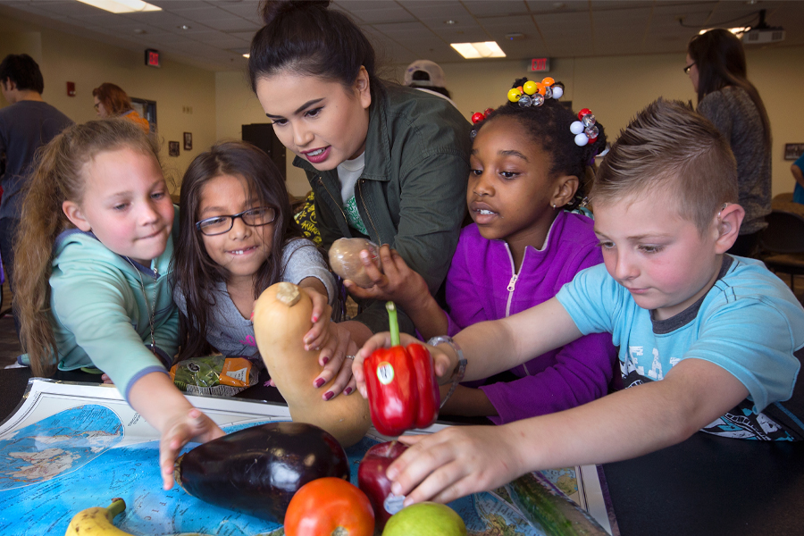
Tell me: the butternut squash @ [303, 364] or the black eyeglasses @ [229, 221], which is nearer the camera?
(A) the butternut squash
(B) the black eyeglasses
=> A
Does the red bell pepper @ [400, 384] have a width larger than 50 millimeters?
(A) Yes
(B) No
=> A
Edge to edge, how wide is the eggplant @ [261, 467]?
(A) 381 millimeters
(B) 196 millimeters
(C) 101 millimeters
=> C
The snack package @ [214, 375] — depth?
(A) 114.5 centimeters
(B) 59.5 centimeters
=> A
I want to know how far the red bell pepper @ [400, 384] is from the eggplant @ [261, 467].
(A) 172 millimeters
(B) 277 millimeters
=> A
